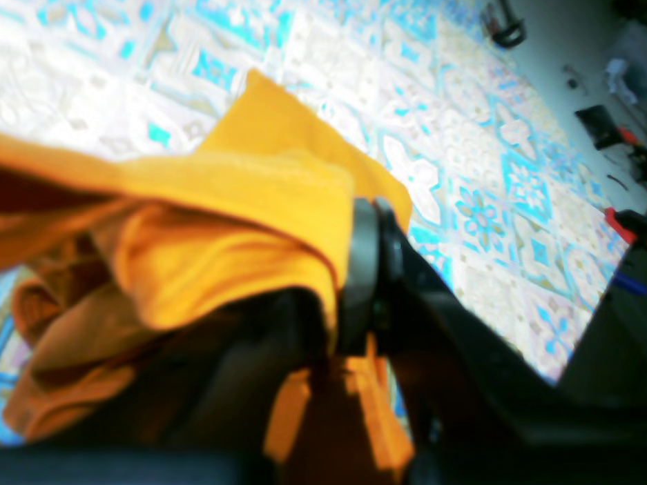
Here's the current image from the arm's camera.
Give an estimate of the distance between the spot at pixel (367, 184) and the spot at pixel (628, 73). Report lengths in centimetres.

98.3 centimetres.

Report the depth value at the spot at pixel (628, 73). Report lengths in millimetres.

859 millimetres.

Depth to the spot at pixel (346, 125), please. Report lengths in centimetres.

31.5 centimetres.

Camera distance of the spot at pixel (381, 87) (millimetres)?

361 millimetres.

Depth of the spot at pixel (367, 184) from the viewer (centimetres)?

28.8 centimetres.

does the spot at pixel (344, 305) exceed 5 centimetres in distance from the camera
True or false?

True.

